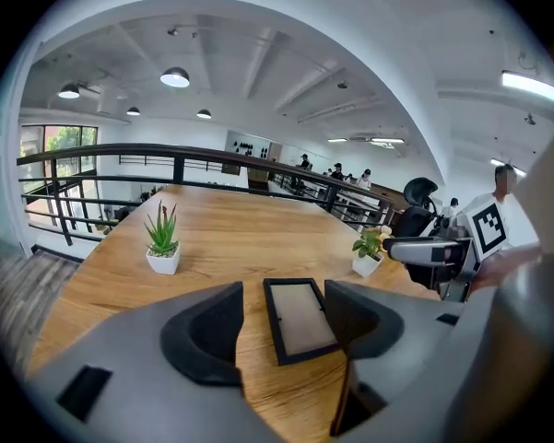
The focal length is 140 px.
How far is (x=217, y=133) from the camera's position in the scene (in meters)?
4.590

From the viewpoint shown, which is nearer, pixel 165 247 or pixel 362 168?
pixel 165 247

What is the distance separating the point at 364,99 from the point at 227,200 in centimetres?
419.4

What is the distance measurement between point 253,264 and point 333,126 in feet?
19.797

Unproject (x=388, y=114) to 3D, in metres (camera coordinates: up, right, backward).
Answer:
(2.866, 2.979, -2.505)

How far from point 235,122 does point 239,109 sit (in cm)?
54.8

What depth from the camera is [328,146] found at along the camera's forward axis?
5.347 m

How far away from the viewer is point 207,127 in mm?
4362

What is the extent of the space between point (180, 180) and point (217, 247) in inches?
28.58

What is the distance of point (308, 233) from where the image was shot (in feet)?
1.732

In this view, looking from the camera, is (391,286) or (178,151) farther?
(178,151)

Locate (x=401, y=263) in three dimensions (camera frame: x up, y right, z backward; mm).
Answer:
(-186, 524, -457)

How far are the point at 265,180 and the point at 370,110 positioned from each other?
459.5 centimetres

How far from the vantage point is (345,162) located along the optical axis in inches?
205.45

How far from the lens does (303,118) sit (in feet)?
15.130

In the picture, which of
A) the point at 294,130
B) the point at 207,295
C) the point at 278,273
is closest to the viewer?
the point at 207,295

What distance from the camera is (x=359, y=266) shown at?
0.345 m

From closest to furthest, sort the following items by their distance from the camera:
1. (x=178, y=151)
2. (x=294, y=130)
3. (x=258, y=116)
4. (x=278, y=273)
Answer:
(x=278, y=273)
(x=178, y=151)
(x=258, y=116)
(x=294, y=130)

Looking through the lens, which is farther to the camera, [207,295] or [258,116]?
[258,116]

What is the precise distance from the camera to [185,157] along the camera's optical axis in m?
0.729

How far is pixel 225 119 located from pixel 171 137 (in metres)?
2.114

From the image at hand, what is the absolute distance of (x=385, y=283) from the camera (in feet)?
1.085

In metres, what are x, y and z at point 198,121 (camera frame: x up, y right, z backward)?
(3.722, -2.964, -4.120)
